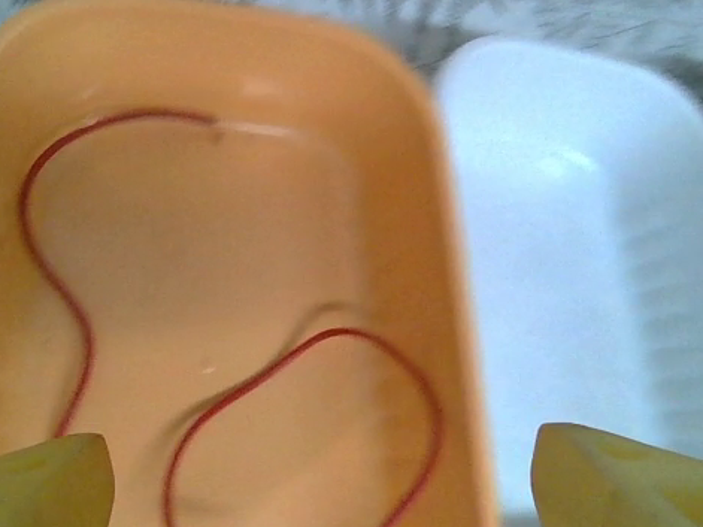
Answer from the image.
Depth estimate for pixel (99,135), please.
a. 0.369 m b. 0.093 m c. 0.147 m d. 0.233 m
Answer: d.
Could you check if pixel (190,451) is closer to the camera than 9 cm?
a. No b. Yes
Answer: a.
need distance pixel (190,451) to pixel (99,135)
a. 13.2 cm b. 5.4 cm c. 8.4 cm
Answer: a.
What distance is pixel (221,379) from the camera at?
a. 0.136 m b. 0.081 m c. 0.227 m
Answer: c.
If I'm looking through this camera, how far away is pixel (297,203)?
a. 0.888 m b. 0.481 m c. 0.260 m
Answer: c.
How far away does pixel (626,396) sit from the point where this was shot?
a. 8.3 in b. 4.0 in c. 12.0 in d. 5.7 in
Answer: c.
